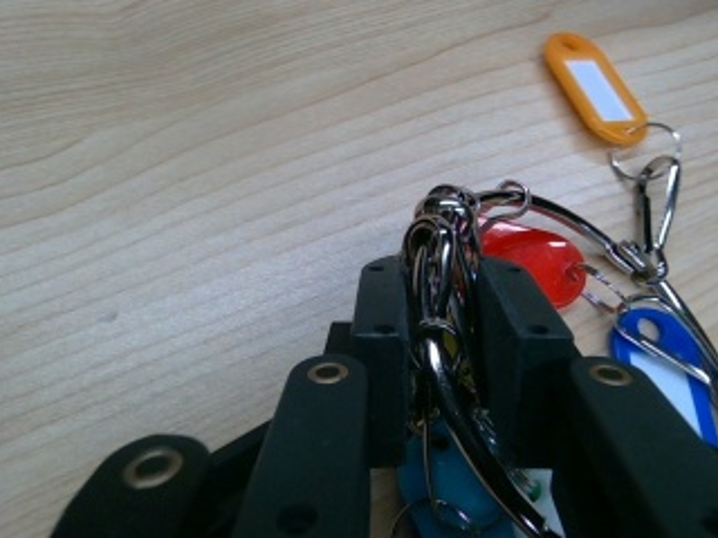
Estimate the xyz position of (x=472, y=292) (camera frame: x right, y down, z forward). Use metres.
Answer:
(0.023, 0.005, 0.097)

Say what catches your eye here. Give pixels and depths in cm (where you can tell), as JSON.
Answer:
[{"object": "red tag", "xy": [528, 256]}, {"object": "blue tag", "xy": [665, 366], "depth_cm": 10.5}, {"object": "orange tag", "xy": [593, 86], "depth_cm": 15.1}]

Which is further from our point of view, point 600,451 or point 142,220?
point 142,220

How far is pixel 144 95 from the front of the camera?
150 millimetres

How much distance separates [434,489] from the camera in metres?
0.084

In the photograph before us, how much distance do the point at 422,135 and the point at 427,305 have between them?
0.223 ft

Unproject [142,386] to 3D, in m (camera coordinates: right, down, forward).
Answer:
(-0.050, 0.027, 0.117)

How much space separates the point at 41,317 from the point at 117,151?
0.050 metres

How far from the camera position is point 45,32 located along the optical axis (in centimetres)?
16.0

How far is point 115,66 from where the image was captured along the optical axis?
155mm

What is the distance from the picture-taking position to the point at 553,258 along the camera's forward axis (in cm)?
11.0

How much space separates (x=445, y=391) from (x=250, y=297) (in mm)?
59

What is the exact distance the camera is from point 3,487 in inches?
4.28

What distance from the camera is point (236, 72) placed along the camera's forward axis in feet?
0.505

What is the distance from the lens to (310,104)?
0.150 metres

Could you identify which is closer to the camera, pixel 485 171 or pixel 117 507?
pixel 117 507

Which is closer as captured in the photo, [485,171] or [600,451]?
[600,451]

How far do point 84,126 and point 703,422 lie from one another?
0.567 feet
